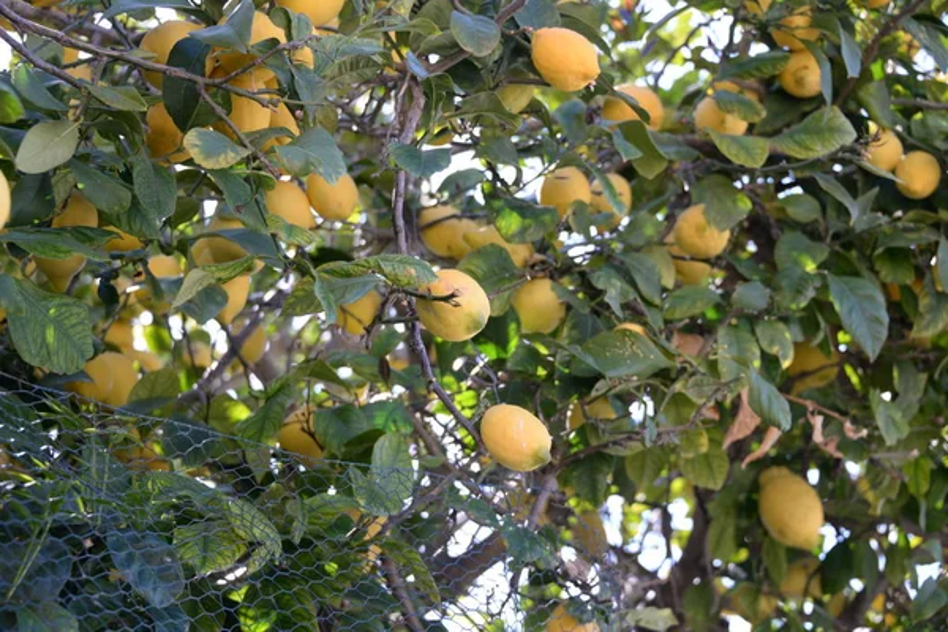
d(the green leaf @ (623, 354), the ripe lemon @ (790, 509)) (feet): 1
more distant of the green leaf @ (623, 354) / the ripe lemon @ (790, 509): ripe lemon
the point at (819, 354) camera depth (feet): 6
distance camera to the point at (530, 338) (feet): 6
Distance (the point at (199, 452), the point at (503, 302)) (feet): 1
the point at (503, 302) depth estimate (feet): 6
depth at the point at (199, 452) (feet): 5
